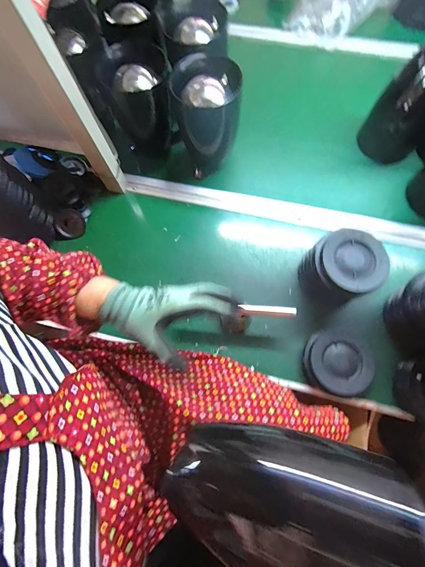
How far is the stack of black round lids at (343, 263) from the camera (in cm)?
50.4
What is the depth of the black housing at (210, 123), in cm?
57.1
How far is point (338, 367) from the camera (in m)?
0.481
